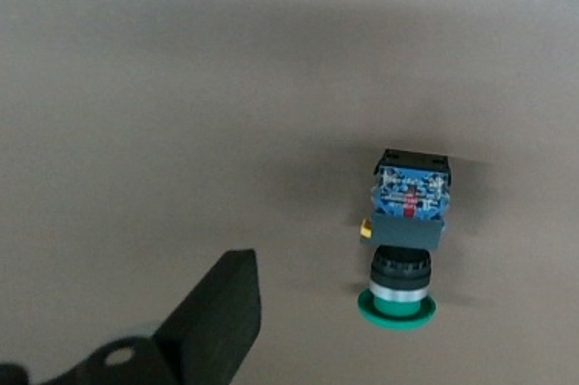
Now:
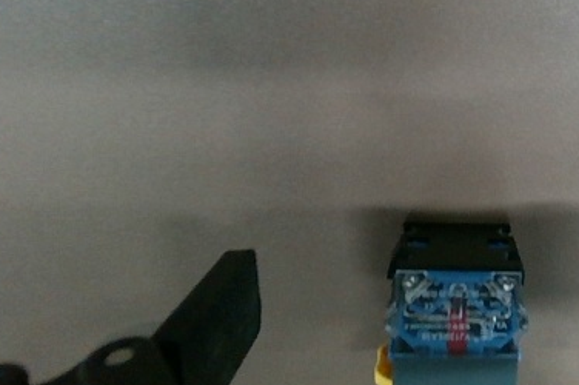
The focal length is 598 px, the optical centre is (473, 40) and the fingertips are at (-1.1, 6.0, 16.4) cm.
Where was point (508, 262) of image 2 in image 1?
[442, 169]
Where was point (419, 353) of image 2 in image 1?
[388, 214]
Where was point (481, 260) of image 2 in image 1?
[427, 166]
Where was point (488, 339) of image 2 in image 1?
[426, 210]
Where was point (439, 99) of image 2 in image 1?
[409, 77]
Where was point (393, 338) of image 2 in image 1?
[374, 204]
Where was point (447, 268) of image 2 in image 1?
[407, 167]
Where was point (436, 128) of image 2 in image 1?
[408, 94]
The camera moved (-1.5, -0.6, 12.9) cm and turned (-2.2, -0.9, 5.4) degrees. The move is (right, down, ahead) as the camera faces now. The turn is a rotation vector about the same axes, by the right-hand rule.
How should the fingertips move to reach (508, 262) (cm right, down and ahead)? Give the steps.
In image 1: (442, 169)
Lens distortion: small
Corrected for the turn = (442, 169) rotated by (2.2, 0.9, -5.4) degrees = (463, 147)
Disparity in y = 147 − 262 = -115 px
Pixels from centre = 147 − 40 = 107 px
Depth = (focal length × move down − pixels from centre × move ahead) ÷ disparity = (598 × (-0.6) − 107 × 12.9) ÷ (-115) = (-358.8 − 1380.3) ÷ (-115) = -1739.1 ÷ (-115) = 15.1 cm
Right of the camera = (x − centre x) × depth ÷ focal length = (508 − 473) × 15.1 ÷ 598 = 0.9 cm
Down from the camera = (y − centre y) × depth ÷ focal length = (262 − 40) × 15.1 ÷ 598 = 5.6 cm
From the fingertips = (right, down, depth) − fingertips = (0.9, 5.6, 15.1) − (-1.1, 6.0, 16.4) = (2.0, -0.4, -1.3) cm
Would closing now pinch that exact spot? yes
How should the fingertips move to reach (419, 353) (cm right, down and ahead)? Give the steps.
In image 1: (388, 214)
Lens distortion: small
Corrected for the turn = (388, 214) rotated by (2.2, 0.9, -5.4) degrees = (414, 196)
Disparity in y = 196 − 353 = -157 px
Pixels from centre = 196 − 40 = 156 px
Depth = (focal length × move down − pixels from centre × move ahead) ÷ disparity = (598 × (-0.6) − 156 × 12.9) ÷ (-157) = (-358.8 − 2012.4) ÷ (-157) = -2371.2 ÷ (-157) = 15.1 cm
Right of the camera = (x − centre x) × depth ÷ focal length = (419 − 473) × 15.1 ÷ 598 = -1.4 cm
Down from the camera = (y − centre y) × depth ÷ focal length = (353 − 40) × 15.1 ÷ 598 = 7.9 cm
From the fingertips = (right, down, depth) − fingertips = (-1.4, 7.9, 15.1) − (-1.1, 6.0, 16.4) = (-0.3, 1.9, -1.3) cm
Would closing now pinch that exact spot? no
